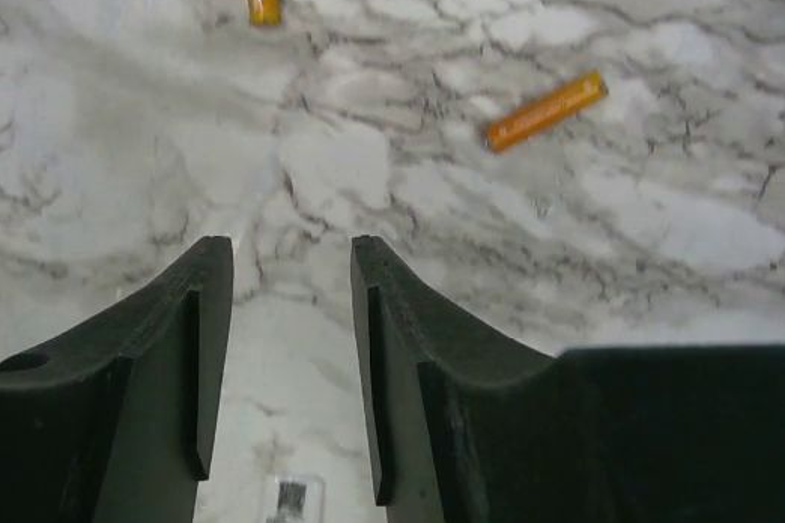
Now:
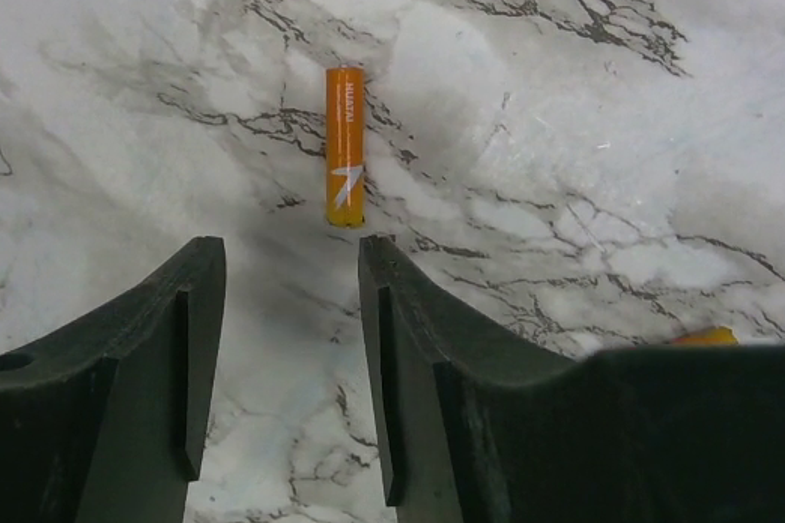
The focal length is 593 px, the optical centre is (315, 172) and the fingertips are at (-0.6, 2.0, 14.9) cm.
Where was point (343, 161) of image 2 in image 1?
out of view
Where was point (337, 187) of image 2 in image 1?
out of view
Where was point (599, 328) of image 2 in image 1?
[490, 91]
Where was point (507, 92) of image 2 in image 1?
out of view
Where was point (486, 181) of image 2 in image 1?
out of view
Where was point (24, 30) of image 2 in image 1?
out of view
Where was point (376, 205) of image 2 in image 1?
[291, 11]
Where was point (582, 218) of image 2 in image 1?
out of view
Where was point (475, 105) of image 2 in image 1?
out of view
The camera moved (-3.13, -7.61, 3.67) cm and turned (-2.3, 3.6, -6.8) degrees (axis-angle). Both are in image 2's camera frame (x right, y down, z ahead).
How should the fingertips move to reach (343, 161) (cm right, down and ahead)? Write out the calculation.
Match in image 1: out of view, so can't triangulate
Depth by eye ≈ 15.9 cm
Right of the camera = (x - centre x) * depth / focal length = (343 - 315) * 15.9 / 593 = 0.8 cm
Down from the camera = (y - centre y) * depth / focal length = (161 - 172) * 15.9 / 593 = -0.3 cm
Offset = (right, down, depth) - fingertips = (0.8, -0.3, 15.9) - (-0.6, 2.0, 14.9) = (1.4, -2.3, 1.0) cm
Between the fingers? no
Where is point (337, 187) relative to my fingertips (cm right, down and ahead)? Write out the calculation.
Match in image 1: out of view, so can't triangulate
Depth by eye ≈ 16.0 cm
Right of the camera = (x - centre x) * depth / focal length = (337 - 315) * 16.0 / 593 = 0.6 cm
Down from the camera = (y - centre y) * depth / focal length = (187 - 172) * 16.0 / 593 = 0.4 cm
Offset = (right, down, depth) - fingertips = (0.6, 0.4, 16.0) - (-0.6, 2.0, 14.9) = (1.2, -1.6, 1.1) cm
Between the fingers? no
